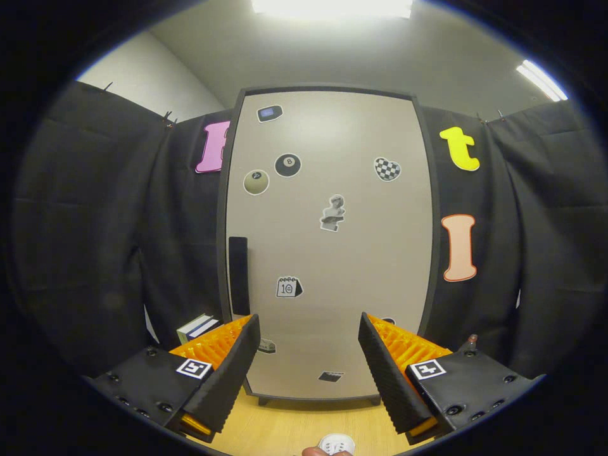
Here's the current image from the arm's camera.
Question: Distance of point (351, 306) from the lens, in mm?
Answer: Around 309 mm

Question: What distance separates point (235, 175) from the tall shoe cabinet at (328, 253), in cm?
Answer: Around 21.5 cm

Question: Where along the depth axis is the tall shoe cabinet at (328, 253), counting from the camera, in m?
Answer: Around 0.315 m

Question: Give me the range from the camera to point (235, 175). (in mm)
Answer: Around 328 mm

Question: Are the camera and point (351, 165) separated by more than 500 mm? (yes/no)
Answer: No

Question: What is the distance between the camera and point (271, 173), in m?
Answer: Around 0.325 m

